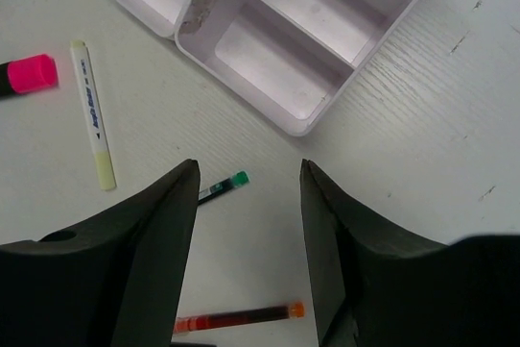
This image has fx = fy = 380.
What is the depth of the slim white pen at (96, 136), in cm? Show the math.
Real span ≈ 12.3 cm
Edge pixels: (77, 41), (108, 189)
Apparent span = √((108 − 77)² + (189 − 41)²) = 151 px
Depth = focal length × real span ÷ apparent span = 380 × 12.3 ÷ 151 = 31.0 cm
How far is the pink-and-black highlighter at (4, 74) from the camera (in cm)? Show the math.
Real span ≈ 2.6 cm
Edge pixels: (2, 64), (9, 95)
Apparent span = √((9 − 2)² + (95 − 64)²) = 32 px
Depth = focal length × real span ÷ apparent span = 380 × 2.6 ÷ 32 = 30.9 cm
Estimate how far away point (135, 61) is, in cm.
29.9
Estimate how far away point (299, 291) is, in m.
0.287
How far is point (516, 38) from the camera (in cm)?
24.9
